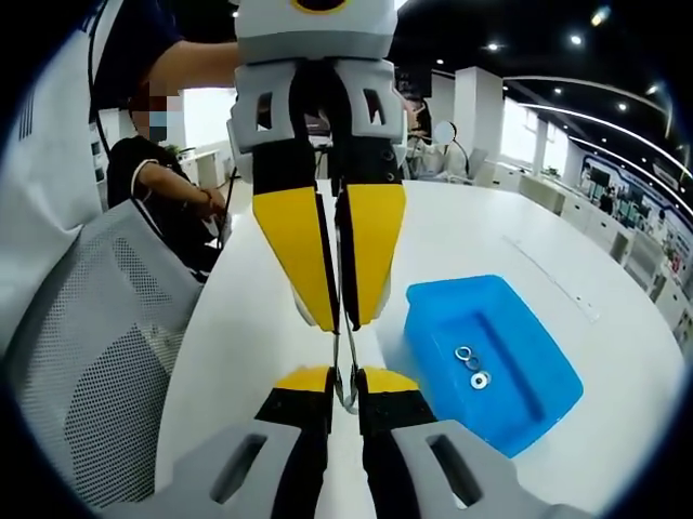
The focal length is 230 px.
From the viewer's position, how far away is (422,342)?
0.18 m

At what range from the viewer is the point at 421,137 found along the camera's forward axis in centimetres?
164.1

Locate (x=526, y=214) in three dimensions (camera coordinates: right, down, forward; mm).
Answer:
(614, -172, 599)

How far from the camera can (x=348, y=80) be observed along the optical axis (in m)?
0.08

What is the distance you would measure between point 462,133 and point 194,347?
452.8 cm

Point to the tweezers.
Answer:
(350, 399)

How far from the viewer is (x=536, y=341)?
154 millimetres

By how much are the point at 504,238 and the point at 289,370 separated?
1.605ft

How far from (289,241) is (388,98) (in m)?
0.08

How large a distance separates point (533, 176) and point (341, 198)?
3.34 metres

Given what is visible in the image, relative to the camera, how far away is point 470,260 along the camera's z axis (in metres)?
0.34

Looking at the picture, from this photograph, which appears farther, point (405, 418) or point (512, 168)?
point (512, 168)

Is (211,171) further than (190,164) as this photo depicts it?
Yes

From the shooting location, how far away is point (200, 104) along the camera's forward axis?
295.7 centimetres

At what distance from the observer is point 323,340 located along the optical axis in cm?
21.4

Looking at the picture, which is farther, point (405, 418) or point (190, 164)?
point (190, 164)

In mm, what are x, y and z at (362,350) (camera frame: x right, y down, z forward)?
(13, 81, 204)

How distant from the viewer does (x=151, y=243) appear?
0.20 m
